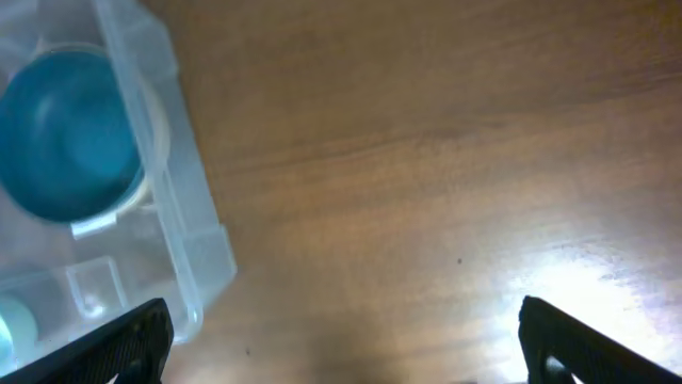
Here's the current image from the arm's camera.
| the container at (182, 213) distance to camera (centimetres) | 35 |
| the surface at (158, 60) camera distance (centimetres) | 44 |
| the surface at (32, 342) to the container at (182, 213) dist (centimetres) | 36 |
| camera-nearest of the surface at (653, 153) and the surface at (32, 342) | surface at (653, 153) |
